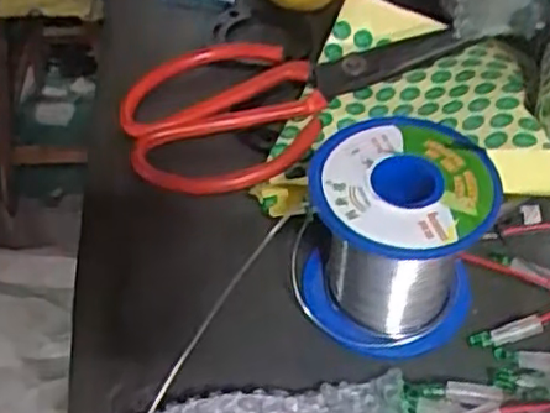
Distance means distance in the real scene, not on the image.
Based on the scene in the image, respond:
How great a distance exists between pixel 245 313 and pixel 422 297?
2.66 inches

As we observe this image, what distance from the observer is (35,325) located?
1171 mm

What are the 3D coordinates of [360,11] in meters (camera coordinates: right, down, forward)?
(0.045, -0.103, 0.425)

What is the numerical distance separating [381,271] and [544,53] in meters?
0.140

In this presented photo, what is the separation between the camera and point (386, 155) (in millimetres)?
290

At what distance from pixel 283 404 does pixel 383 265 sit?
0.198ft

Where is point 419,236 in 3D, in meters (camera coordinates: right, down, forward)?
(0.047, 0.010, 0.261)

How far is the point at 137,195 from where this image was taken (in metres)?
0.359

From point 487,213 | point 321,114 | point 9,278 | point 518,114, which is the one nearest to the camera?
point 487,213

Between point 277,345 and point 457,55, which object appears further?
point 457,55

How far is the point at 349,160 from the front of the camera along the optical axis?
11.32 inches

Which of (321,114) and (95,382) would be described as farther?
(321,114)

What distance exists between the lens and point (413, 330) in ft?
1.004

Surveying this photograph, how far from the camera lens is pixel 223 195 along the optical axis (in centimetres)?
35.1

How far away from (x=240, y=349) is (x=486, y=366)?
0.094m

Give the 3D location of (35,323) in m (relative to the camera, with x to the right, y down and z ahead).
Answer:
(-0.354, 0.172, 1.174)

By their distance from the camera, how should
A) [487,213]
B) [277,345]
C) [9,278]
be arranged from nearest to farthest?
[487,213], [277,345], [9,278]

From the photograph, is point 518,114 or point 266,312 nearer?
point 266,312

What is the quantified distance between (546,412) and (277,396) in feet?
0.297

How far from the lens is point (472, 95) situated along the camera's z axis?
363 mm

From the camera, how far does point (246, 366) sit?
289 millimetres

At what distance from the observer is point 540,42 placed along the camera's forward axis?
1.196 ft

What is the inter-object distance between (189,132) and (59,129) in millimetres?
1341
